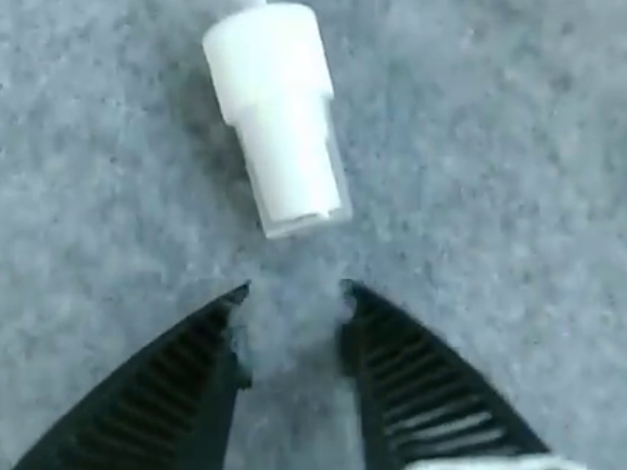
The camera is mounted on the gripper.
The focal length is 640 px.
distance camera to pixel x=222, y=64: 11.5 centimetres
depth at pixel x=392, y=348: 11.0 centimetres
camera-to-pixel x=273, y=414 distance: 12.4 centimetres
viewer distance to pixel x=389, y=147: 12.6 centimetres
range to pixel x=372, y=20: 12.8 centimetres
camera range to pixel x=16, y=231: 12.8 centimetres
dist pixel x=372, y=20 to pixel x=16, y=231: 8.4 centimetres
